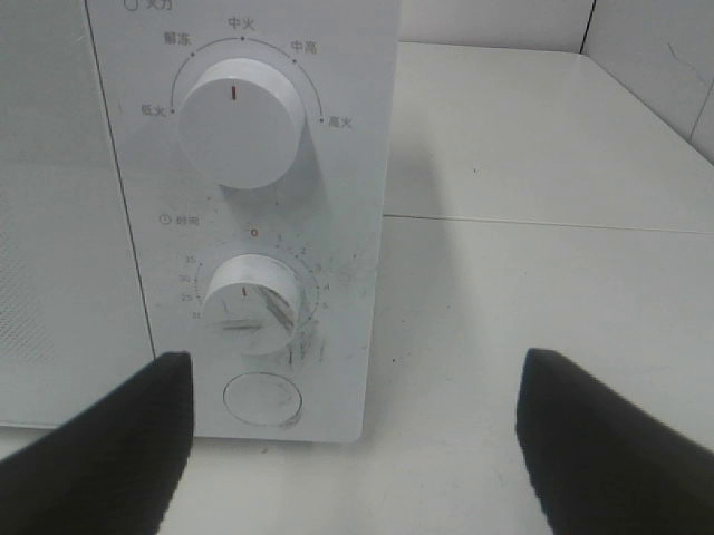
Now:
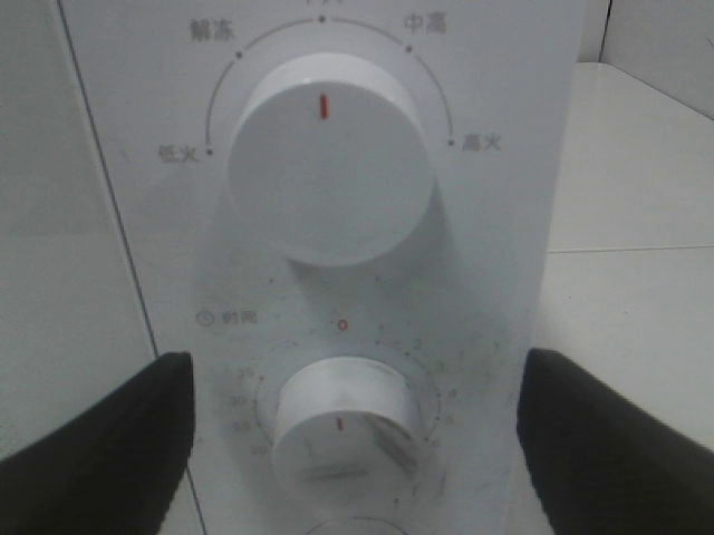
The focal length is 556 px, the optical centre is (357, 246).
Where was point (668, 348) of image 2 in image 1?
[551, 303]
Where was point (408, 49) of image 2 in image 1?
[294, 61]
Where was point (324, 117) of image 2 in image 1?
[234, 99]
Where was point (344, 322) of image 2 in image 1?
[255, 231]
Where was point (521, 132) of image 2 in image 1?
[364, 118]
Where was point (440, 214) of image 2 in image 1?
[315, 165]
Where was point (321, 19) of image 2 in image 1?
[242, 38]
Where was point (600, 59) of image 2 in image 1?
[581, 51]
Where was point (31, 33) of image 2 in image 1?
[68, 30]
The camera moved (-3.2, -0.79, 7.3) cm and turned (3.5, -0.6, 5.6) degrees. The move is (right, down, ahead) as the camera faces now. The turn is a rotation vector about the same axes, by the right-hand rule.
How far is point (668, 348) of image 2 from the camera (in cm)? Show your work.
Same point in image 1: (551, 303)
Lens distortion: small
Corrected for the turn = (551, 303) rotated by (-3.5, 0.6, -5.6) degrees = (565, 318)
Parallax in x = 565 − 668 = -103 px
Pixels from centre = 565 − 357 = 208 px
Depth = (focal length × move right − pixels from centre × move ahead) ÷ parallax = (556 × (-3.2) − 208 × 7.3) ÷ (-103) = (-1779.2 − 1518.4) ÷ (-103) = -3297.6 ÷ (-103) = 32.0 cm
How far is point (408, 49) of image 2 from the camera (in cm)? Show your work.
Same point in image 1: (294, 61)
Lens distortion: small
Corrected for the turn = (294, 61) rotated by (-3.5, 0.6, -5.6) degrees = (285, 105)
Parallax in x = 285 − 408 = -123 px
Pixels from centre = 285 − 357 = -72 px
Depth = (focal length × move right − pixels from centre × move ahead) ÷ parallax = (556 × (-3.2) − (-72) × 7.3) ÷ (-123) = (-1779.2 − (-525.6)) ÷ (-123) = -1253.6 ÷ (-123) = 10.2 cm
